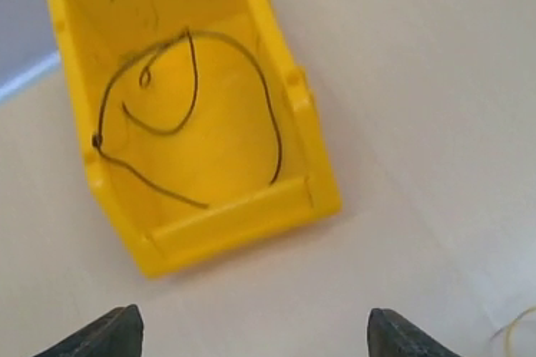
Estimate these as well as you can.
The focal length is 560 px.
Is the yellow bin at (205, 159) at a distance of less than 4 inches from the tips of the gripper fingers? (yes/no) no
